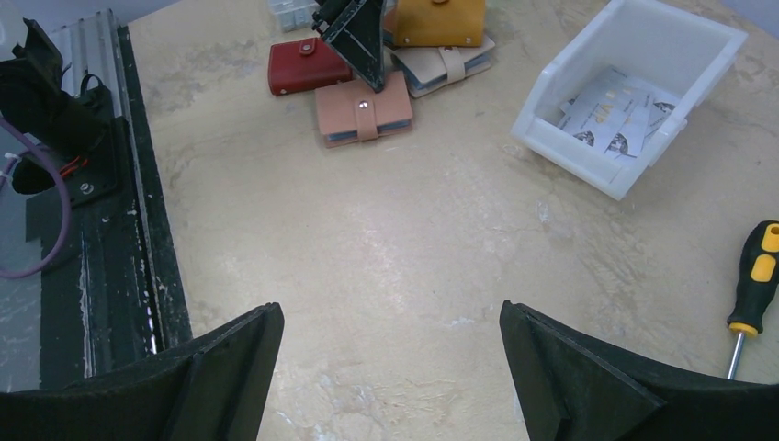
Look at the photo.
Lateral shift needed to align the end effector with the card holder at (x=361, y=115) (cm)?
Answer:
left 3.3 centimeters
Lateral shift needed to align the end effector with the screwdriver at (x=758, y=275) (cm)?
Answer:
right 29.0 centimeters
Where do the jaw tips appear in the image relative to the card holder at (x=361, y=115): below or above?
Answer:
below
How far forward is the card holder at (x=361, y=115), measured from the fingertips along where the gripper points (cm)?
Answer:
32.9 centimeters
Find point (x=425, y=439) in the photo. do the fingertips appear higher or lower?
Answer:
higher
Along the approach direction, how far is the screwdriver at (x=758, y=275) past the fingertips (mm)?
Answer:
116 millimeters
